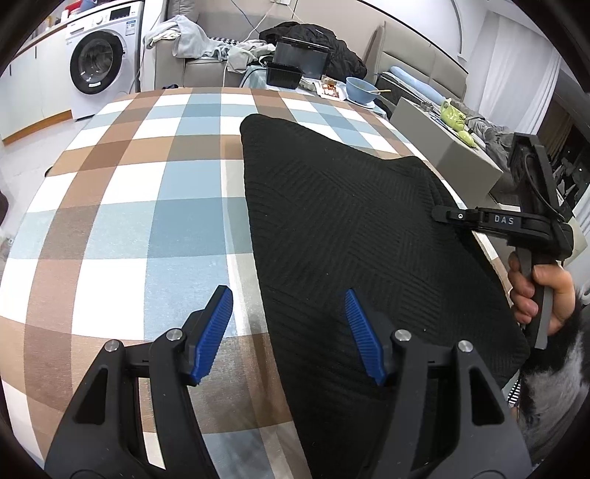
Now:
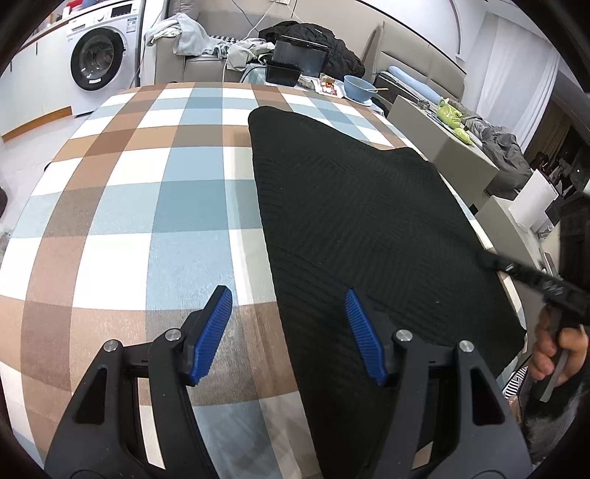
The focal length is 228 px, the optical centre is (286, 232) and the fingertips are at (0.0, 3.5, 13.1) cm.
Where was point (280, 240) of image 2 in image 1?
[267, 274]
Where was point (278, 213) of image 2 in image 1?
[267, 237]
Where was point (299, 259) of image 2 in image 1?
[286, 296]
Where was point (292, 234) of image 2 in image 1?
[280, 264]
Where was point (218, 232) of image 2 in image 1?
[215, 257]
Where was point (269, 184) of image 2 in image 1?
[257, 204]
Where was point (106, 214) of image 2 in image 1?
[101, 235]
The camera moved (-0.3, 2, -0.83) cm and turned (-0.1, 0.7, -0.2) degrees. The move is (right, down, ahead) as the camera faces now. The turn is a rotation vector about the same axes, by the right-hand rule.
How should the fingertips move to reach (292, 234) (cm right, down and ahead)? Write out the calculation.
In image 1: (280, 264)
Lens distortion: small
With the camera's turn undone = (280, 264) rotated by (0.1, -0.7, 0.2) degrees = (277, 264)
Parallax in y = 264 − 234 = 30 px
Pixels from centre = 264 − 232 = 32 px
Depth = (focal length × move down − pixels from centre × move ahead) ÷ parallax = (228 × 2 − 32 × (-0.83)) ÷ 30 = (456 − (-26.56)) ÷ 30 = 482.56 ÷ 30 = 16.1 cm
Right of the camera = (x − centre x) × depth ÷ focal length = (292 − 286) × 16.1 ÷ 228 = 0.4 cm
Down from the camera = (y − centre y) × depth ÷ focal length = (234 − 232) × 16.1 ÷ 228 = 0.1 cm
Offset = (right, down, depth) − fingertips = (0.4, 0.1, 16.1) − (0.0, 3.5, 13.1) = (0.4, -3.4, 3.0) cm
Between the fingers? no
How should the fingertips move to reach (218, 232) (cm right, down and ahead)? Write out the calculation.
In image 1: (215, 257)
Lens distortion: small
With the camera's turn undone = (215, 257) rotated by (0.1, -0.7, 0.2) degrees = (212, 256)
Parallax in y = 256 − 232 = 24 px
Pixels from centre = 256 − 232 = 24 px
Depth = (focal length × move down − pixels from centre × move ahead) ÷ parallax = (228 × 2 − 24 × (-0.83)) ÷ 24 = (456 − (-19.92)) ÷ 24 = 475.92 ÷ 24 = 19.8 cm
Right of the camera ≈ -6.1 cm
Down from the camera ≈ 0.0 cm
Offset = (right, down, depth) − fingertips = (-6.1, 0.0, 19.8) − (0.0, 3.5, 13.1) = (-6.1, -3.5, 6.7) cm
Between the fingers? no
